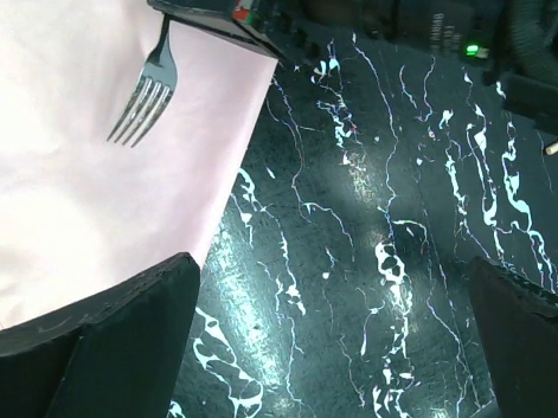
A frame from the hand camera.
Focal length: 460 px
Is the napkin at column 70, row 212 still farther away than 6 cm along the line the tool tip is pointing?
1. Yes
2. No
1. Yes
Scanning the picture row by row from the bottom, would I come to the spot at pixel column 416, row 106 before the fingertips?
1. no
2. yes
1. no
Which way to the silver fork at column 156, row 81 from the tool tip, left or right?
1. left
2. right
1. left
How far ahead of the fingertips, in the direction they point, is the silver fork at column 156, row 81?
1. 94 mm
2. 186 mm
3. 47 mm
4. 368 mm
2. 186 mm
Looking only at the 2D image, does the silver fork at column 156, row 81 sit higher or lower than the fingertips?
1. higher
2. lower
1. higher
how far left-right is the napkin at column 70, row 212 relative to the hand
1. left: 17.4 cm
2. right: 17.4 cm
1. left: 17.4 cm
